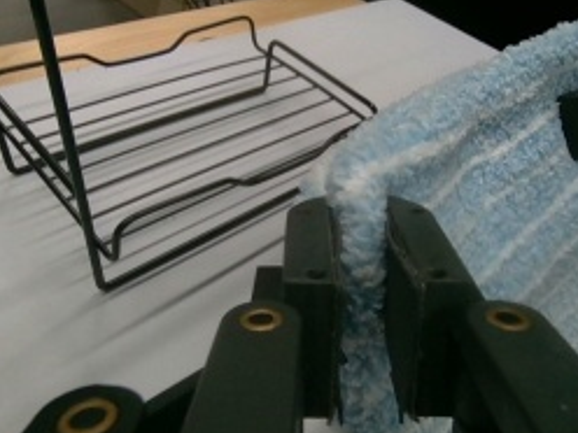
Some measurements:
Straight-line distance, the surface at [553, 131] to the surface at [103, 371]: 20.2 cm.
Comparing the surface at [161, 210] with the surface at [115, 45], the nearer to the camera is the surface at [161, 210].
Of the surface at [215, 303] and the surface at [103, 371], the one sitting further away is the surface at [215, 303].
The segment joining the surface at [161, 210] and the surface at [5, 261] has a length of 8.4 cm.
